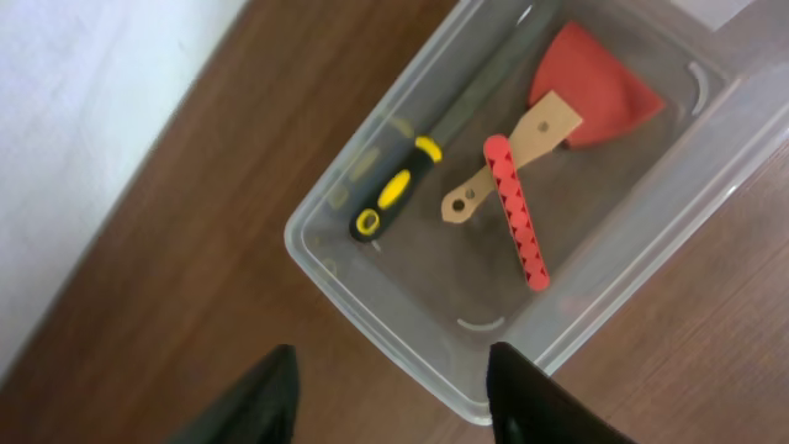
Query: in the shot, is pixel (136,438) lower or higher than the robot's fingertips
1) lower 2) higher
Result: 1
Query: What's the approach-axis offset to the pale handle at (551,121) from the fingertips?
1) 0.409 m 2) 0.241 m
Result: 2
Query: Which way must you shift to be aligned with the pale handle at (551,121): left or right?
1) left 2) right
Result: 2
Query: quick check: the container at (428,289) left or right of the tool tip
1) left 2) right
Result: 2
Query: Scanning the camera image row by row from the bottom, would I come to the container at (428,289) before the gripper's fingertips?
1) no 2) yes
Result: 1
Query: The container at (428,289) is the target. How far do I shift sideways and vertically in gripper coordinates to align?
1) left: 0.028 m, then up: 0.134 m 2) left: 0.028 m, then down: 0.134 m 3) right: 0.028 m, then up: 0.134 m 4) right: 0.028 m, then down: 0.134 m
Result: 4
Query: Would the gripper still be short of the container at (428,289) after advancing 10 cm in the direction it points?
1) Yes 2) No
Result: 1
